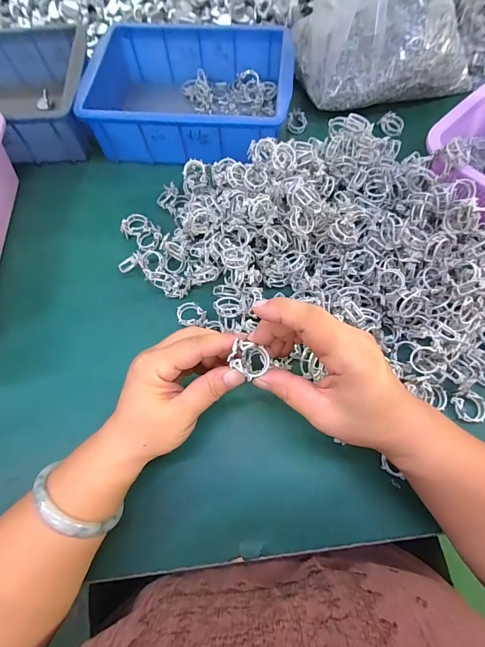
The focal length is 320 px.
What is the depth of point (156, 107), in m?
0.387
